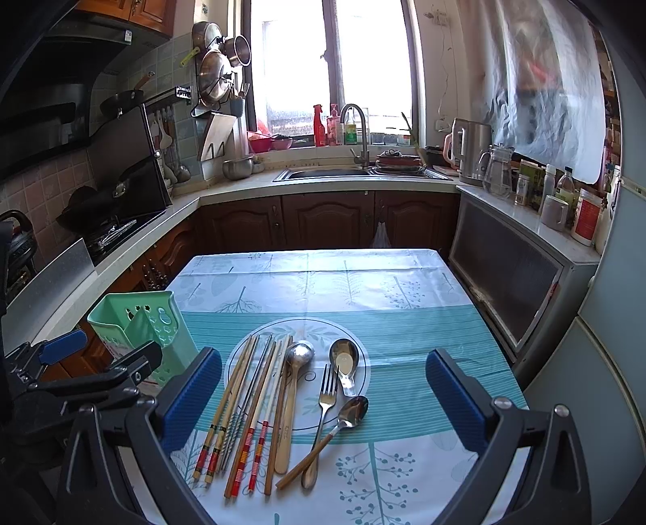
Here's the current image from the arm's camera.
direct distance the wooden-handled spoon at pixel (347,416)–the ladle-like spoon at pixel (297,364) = 99 millimeters.
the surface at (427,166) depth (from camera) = 1285 millimeters.
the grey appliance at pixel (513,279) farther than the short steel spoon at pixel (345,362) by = 305 millimeters.
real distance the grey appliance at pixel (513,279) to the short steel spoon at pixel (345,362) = 648 millimeters.
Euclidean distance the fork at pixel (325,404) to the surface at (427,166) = 1452 millimeters.
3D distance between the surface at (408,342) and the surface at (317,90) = 1672 millimeters.
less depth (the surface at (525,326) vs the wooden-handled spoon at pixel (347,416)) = The wooden-handled spoon at pixel (347,416).
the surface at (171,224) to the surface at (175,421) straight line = 808 millimeters.
